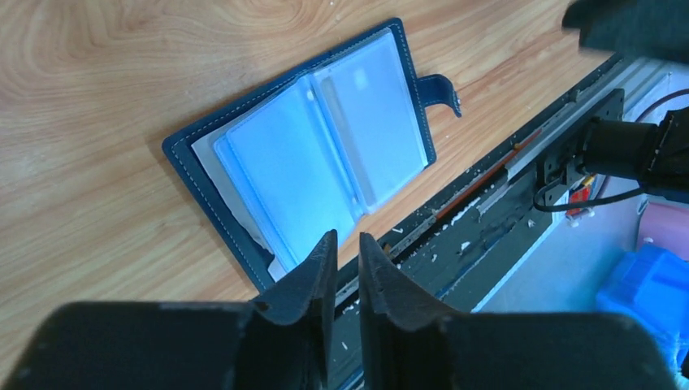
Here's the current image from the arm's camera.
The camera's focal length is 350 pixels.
Input: From where the camera sits, does pixel column 611, row 40 lie nearer than pixel column 255, row 34? Write 1 for yes and 0 for no.
Output: 1
Input: From where the camera sits, does pixel column 53, row 110 lie nearer than pixel column 289, row 46? Write 1 for yes and 0 for no.
Output: 1
Input: From where the camera sits, does pixel column 626, row 89 lie nearer than pixel column 277, row 179? Write 1 for yes and 0 for no.
Output: 0
Input: distance camera pixel column 305, row 128
I need it in centimeters.
Output: 18.6 cm
Input: How far do you reckon pixel column 53, row 110 is from pixel column 255, row 34 in centimeters?
Output: 9.0 cm
